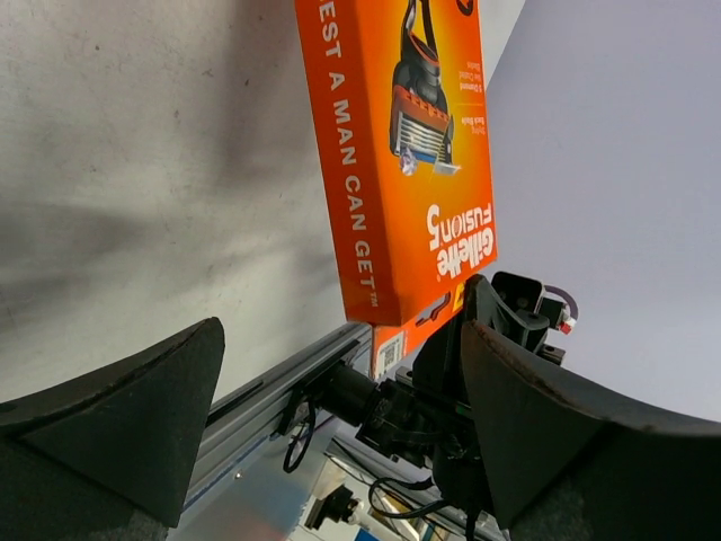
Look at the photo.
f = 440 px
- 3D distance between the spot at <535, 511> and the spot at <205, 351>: 10cm.
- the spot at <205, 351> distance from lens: 13cm.
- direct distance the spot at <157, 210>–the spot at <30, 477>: 12cm.
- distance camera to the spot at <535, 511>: 9cm.
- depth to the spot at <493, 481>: 11cm.
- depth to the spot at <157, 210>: 17cm.
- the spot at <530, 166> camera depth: 74cm.
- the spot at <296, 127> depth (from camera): 24cm.
